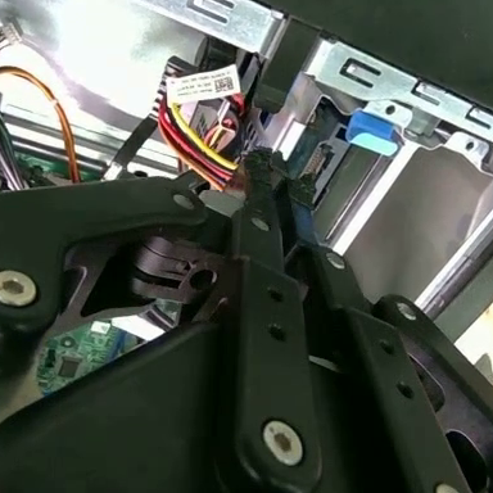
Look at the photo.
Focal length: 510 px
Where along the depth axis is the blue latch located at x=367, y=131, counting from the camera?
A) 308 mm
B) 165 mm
B
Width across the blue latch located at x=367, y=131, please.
16 mm
